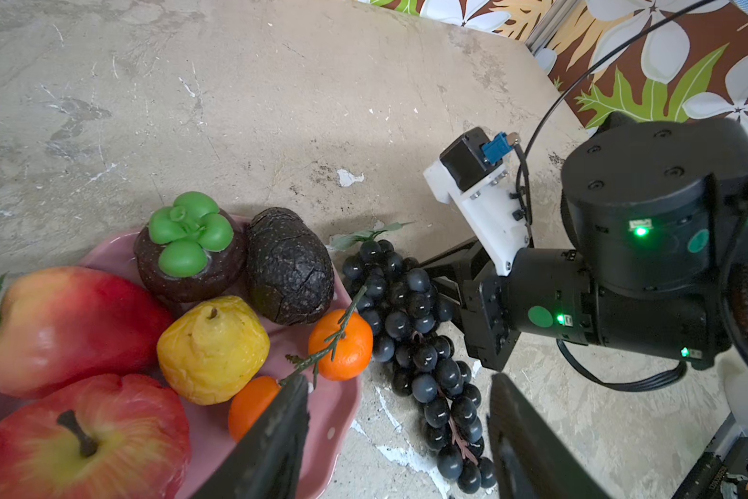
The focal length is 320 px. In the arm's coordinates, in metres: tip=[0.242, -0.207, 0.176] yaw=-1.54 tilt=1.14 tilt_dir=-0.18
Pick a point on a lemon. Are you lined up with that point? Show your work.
Lemon: at (215, 345)
Going straight down, the gripper lands at: (297, 432)
Offset right in the image ≈ -0.059 m
Offset up in the image ≈ 0.031 m
Image right, in the arm's axes = (cos(yaw), sin(yaw)) = (cos(-1.54), sin(-1.54)) = (0.031, -1.000)
Image up, in the arm's axes = (-sin(yaw), cos(yaw)) = (1.000, 0.031)
Move = offset right * image right + offset up * image up = -0.059 * (0.031, -1.000) + 0.031 * (1.000, 0.031) = (0.029, 0.060) m
Goal = tip + move = (0.242, -0.207) + (0.029, 0.060) = (0.271, -0.147) m
Length of the move = sqrt(0.029^2 + 0.060^2) = 0.067 m
Lined up (within 0.02 m)? 0.067 >= 0.02, so no
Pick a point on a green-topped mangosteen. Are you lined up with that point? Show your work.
Green-topped mangosteen: at (189, 245)
Going straight down, the gripper lands at: (297, 432)
Offset right in the image ≈ -0.086 m
Offset up in the image ≈ 0.078 m
Image right, in the arm's axes = (cos(yaw), sin(yaw)) = (cos(-1.54), sin(-1.54)) = (0.031, -1.000)
Image up, in the arm's axes = (-sin(yaw), cos(yaw)) = (1.000, 0.031)
Move = offset right * image right + offset up * image up = -0.086 * (0.031, -1.000) + 0.078 * (1.000, 0.031) = (0.075, 0.088) m
Goal = tip + move = (0.242, -0.207) + (0.075, 0.088) = (0.317, -0.119) m
Length of the move = sqrt(0.075^2 + 0.088^2) = 0.116 m
Lined up (within 0.02 m)? 0.116 >= 0.02, so no
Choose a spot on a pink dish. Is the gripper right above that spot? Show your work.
Pink dish: at (336, 397)
Going straight down, the gripper lands at: (297, 432)
Offset right in the image ≈ 0.022 m
Offset up in the image ≈ 0.019 m
Image right, in the arm's axes = (cos(yaw), sin(yaw)) = (cos(-1.54), sin(-1.54)) = (0.031, -1.000)
Image up, in the arm's axes = (-sin(yaw), cos(yaw)) = (1.000, 0.031)
Move = offset right * image right + offset up * image up = 0.022 * (0.031, -1.000) + 0.019 * (1.000, 0.031) = (0.020, -0.021) m
Goal = tip + move = (0.242, -0.207) + (0.020, -0.021) = (0.262, -0.228) m
Length of the move = sqrt(0.020^2 + (-0.021)^2) = 0.029 m
Lined up (within 0.02 m)? 0.029 >= 0.02, so no
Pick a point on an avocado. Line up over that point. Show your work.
Avocado: at (288, 263)
Going straight down, the gripper lands at: (297, 432)
Offset right in the image ≈ -0.032 m
Offset up in the image ≈ 0.079 m
Image right, in the arm's axes = (cos(yaw), sin(yaw)) = (cos(-1.54), sin(-1.54)) = (0.031, -1.000)
Image up, in the arm's axes = (-sin(yaw), cos(yaw)) = (1.000, 0.031)
Move = offset right * image right + offset up * image up = -0.032 * (0.031, -1.000) + 0.079 * (1.000, 0.031) = (0.078, 0.034) m
Goal = tip + move = (0.242, -0.207) + (0.078, 0.034) = (0.320, -0.173) m
Length of the move = sqrt(0.078^2 + 0.034^2) = 0.085 m
Lined up before the move (within 0.02 m)? 0.085 >= 0.02, so no
